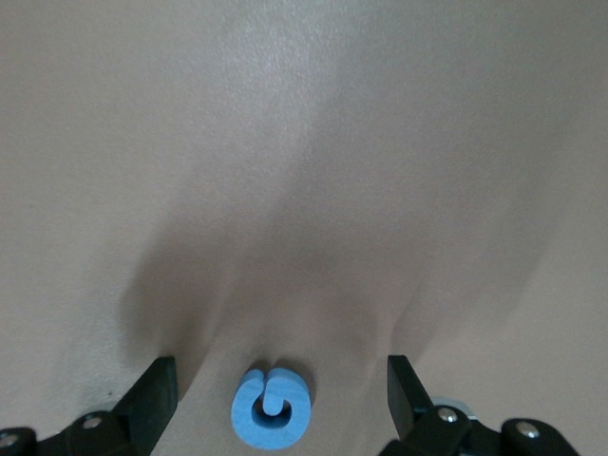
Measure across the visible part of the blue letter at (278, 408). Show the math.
True size ≈ 3.1 cm
Edge pixels: (231, 408), (311, 408)
Size in the image = 311 − 231 = 80 px
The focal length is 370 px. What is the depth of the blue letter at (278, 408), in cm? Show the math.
Depth = focal length × true size ÷ size in the image = 370 × 3.1 ÷ 80 = 14.3 cm
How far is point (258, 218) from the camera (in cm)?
14.2
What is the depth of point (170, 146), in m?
0.136
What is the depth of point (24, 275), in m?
0.137
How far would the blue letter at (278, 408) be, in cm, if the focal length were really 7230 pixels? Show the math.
Depth = focal length × true size ÷ size in the image = 7230 × 3.1 ÷ 80 = 280.2 cm
